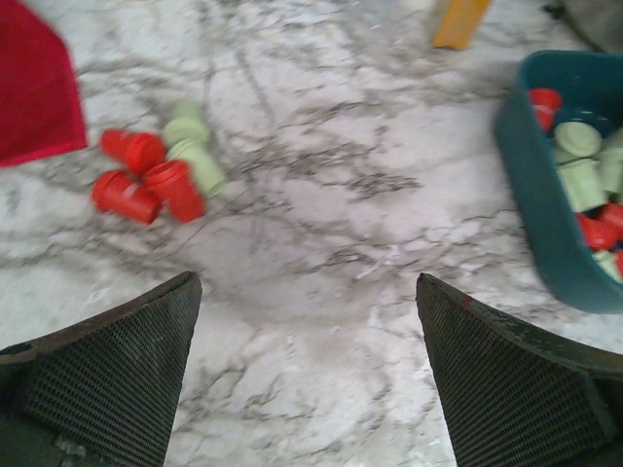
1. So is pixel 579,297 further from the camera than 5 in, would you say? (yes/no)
yes
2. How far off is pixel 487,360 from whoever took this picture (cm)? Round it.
approx. 9 cm
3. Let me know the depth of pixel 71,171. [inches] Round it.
approx. 12 in
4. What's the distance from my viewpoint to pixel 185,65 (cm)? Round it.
approx. 37 cm
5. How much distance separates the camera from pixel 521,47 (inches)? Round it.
approx. 18 in
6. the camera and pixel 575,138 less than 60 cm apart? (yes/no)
yes
